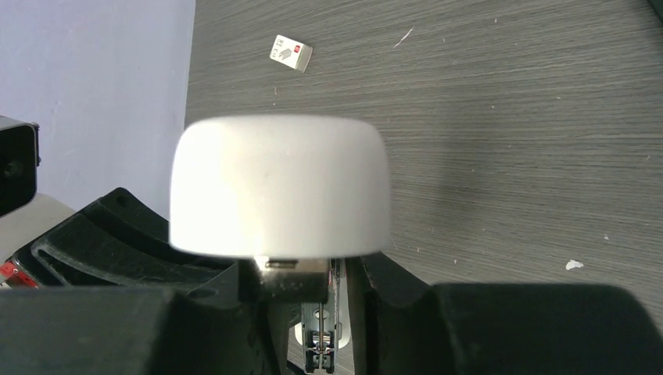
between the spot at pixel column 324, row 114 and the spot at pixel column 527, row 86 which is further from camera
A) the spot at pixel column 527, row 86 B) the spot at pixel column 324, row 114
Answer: B
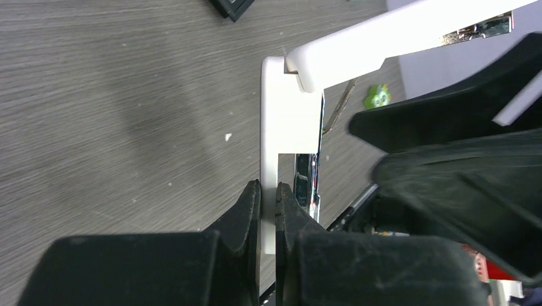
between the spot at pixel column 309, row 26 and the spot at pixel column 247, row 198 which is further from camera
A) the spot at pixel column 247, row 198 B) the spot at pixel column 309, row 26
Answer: B
